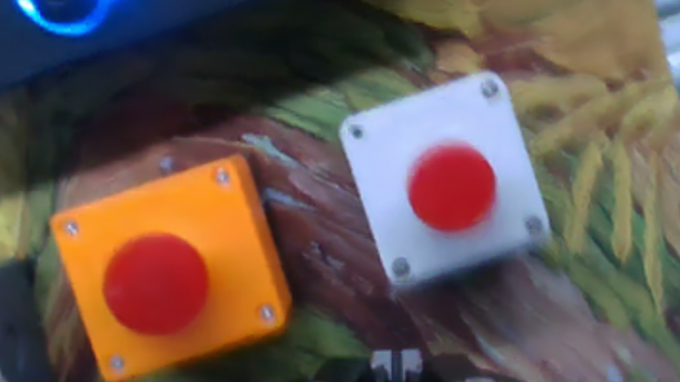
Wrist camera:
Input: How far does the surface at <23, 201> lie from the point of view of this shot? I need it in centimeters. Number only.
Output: 41.8
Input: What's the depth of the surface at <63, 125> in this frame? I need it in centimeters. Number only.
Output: 41.3
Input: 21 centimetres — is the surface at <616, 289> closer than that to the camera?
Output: No.
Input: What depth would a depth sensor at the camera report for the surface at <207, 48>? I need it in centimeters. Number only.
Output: 40.7
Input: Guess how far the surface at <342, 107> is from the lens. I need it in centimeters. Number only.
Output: 40.8
